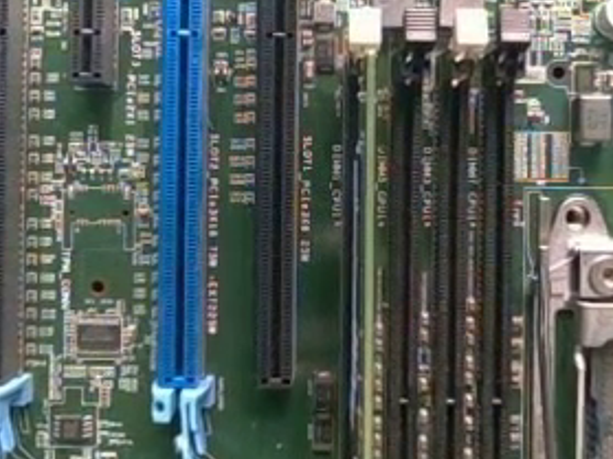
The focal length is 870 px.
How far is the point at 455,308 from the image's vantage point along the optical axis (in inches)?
7.66

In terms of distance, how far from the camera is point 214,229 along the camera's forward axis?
0.196 metres

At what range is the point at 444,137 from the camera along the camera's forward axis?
0.192 meters

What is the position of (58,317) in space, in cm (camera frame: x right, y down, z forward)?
(-5.6, 2.0, 19.8)

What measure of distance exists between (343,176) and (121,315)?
0.059 meters

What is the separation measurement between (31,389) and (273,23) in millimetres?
98

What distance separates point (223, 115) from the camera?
19.5 cm

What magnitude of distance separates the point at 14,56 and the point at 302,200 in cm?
7.1

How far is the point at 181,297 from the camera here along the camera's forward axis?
192mm

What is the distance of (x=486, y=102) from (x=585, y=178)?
0.029 m

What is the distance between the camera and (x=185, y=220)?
0.187 metres

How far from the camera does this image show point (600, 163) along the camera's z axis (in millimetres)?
195

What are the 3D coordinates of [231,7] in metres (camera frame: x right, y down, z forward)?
(-0.017, -0.050, 0.194)

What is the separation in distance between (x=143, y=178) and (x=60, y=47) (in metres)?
0.035

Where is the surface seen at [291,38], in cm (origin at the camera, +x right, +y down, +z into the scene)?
(-0.3, -4.2, 18.8)

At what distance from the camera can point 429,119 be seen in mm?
193

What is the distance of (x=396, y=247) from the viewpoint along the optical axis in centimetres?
19.4

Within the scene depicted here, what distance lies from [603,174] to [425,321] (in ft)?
0.172
